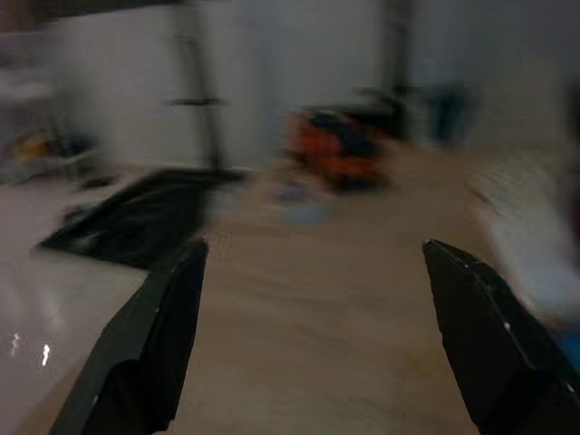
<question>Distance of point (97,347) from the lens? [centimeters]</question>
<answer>6.5 cm</answer>
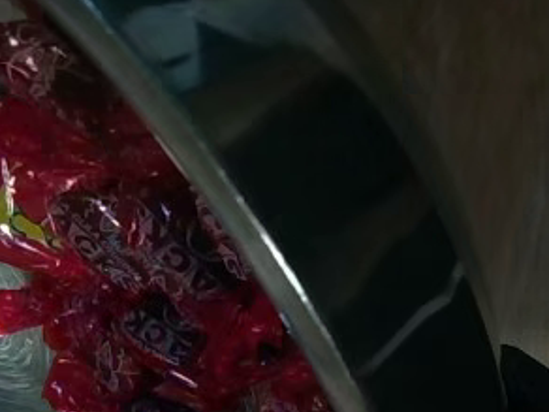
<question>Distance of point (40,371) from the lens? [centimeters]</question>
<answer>18.3 cm</answer>
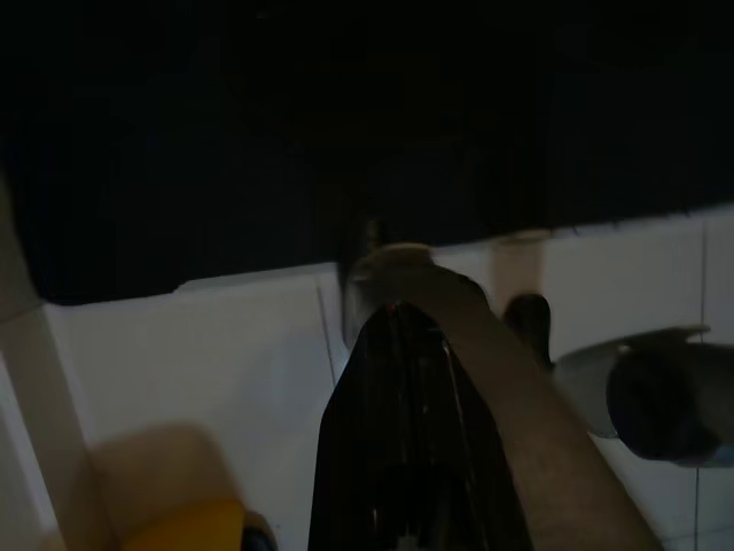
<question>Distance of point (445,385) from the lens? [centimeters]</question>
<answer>7.6 cm</answer>
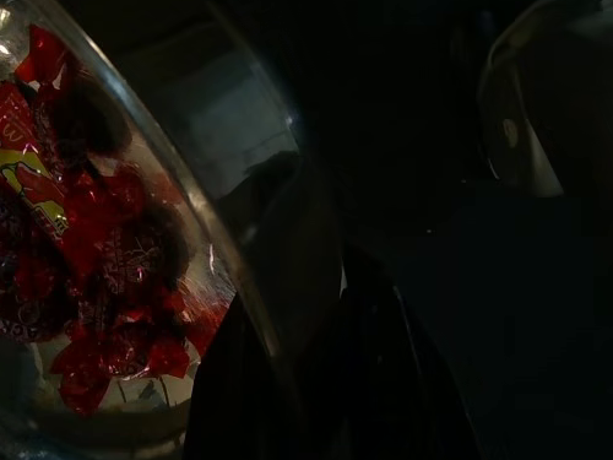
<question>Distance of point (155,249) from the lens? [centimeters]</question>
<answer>15.5 cm</answer>
